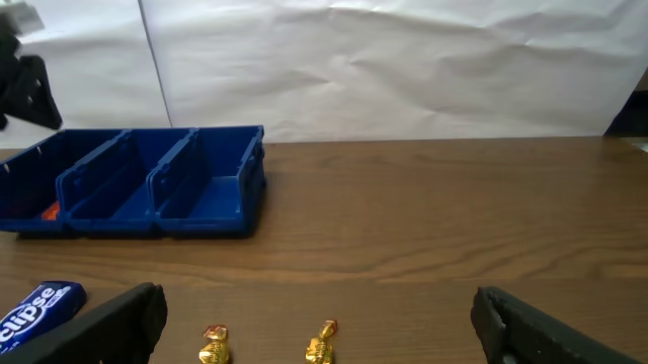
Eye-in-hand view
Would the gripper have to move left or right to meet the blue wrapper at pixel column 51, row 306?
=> left
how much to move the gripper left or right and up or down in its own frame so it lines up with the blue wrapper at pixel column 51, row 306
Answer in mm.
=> left 228mm and down 145mm
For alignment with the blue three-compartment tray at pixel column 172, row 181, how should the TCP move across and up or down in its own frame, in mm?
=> left 179mm and down 105mm
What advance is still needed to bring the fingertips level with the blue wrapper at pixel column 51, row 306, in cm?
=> approx. 11.6cm
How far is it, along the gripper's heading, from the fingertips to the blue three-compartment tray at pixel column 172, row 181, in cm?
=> approx. 26.5cm
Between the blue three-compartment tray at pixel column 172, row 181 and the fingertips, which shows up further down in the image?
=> the fingertips
